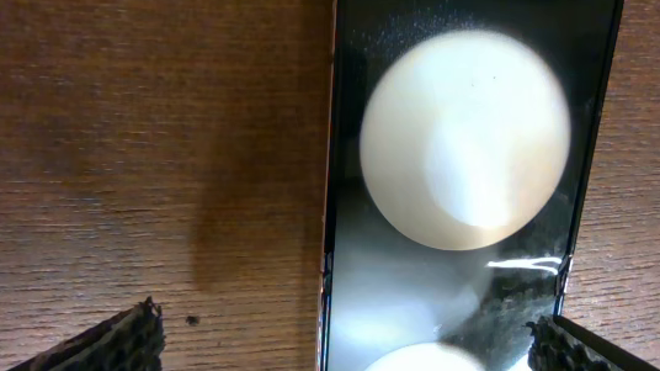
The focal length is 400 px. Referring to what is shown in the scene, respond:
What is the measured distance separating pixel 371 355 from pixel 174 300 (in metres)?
0.057

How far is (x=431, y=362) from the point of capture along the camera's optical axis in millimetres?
115

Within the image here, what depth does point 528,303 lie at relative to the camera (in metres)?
0.114

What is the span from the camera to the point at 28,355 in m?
0.113

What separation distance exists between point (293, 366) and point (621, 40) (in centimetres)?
13.3

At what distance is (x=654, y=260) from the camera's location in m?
0.120

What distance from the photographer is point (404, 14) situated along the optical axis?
0.313 feet

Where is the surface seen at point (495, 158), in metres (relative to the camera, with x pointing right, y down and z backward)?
(0.044, -0.007, -0.104)

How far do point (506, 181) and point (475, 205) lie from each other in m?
0.010

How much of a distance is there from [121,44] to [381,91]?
6.4cm

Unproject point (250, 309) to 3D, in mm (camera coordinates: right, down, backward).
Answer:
(-22, 35, -115)

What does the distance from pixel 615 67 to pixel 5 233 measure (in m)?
0.170

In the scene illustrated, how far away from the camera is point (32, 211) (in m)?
0.106

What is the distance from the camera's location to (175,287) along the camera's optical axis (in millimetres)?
112

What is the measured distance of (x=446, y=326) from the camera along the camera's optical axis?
0.113 meters

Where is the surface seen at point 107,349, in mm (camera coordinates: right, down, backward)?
(-42, 31, -77)

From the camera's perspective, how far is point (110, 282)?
0.111m
